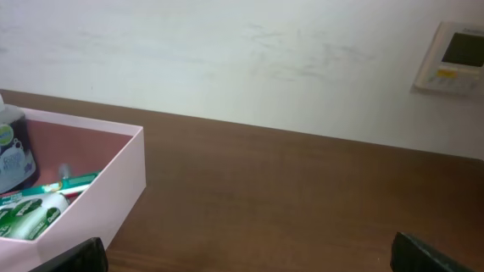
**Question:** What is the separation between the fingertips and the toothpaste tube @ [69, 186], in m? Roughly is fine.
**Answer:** 0.31 metres

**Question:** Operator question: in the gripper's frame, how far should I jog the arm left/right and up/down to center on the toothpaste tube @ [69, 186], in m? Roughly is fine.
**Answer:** left 0.21 metres / down 0.11 metres

